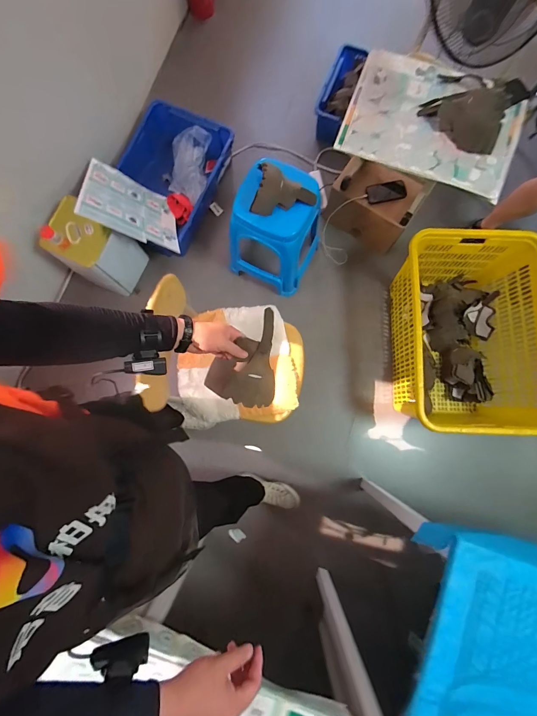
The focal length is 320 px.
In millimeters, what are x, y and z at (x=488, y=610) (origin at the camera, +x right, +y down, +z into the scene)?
(472, 543, 700)

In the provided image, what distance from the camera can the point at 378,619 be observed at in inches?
65.24

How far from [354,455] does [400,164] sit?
47.50 inches

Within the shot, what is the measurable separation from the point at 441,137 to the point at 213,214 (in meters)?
1.24

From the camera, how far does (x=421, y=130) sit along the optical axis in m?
1.13

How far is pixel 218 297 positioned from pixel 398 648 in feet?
6.22

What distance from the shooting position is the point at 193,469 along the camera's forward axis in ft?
4.71

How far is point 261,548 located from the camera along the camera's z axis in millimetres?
1428

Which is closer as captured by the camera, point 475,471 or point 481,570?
point 481,570

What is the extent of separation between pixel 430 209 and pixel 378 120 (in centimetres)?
70.9

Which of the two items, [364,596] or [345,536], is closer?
[345,536]

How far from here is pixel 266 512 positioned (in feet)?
4.95

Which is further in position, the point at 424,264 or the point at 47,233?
the point at 424,264

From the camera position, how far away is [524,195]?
1268 millimetres

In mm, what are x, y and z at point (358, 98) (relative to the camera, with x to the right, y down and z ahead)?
(324, -933, 1172)

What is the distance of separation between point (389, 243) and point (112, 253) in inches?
54.47

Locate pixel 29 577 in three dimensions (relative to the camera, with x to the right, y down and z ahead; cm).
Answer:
(-19.0, 17.5, 25.7)

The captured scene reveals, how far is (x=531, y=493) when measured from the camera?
1.78 m

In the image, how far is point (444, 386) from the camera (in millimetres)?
1594

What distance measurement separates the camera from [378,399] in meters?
1.58

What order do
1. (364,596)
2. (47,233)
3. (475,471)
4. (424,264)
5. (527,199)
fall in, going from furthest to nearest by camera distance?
(475,471)
(364,596)
(424,264)
(47,233)
(527,199)

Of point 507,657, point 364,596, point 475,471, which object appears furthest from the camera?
point 475,471

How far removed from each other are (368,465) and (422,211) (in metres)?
1.33
